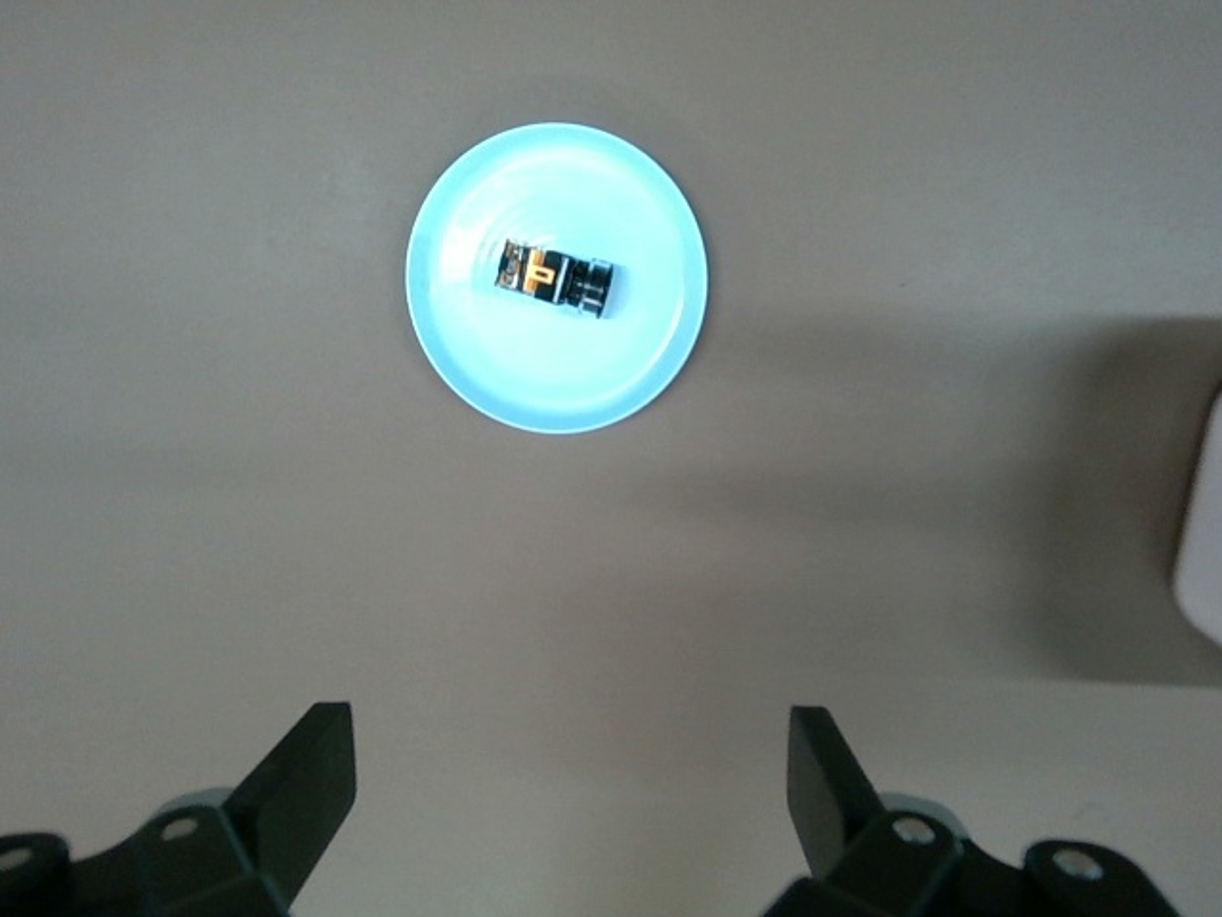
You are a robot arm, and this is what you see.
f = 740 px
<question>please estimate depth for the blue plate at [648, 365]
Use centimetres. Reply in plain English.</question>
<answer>In camera coordinates, the blue plate at [648, 365] has a depth of 47.5 cm.</answer>
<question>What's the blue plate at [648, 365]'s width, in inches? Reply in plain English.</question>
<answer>The blue plate at [648, 365] measures 7.3 in across.</answer>
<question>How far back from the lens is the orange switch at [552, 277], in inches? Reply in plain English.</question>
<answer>Seen from the camera, the orange switch at [552, 277] lies at a depth of 17.1 in.</answer>
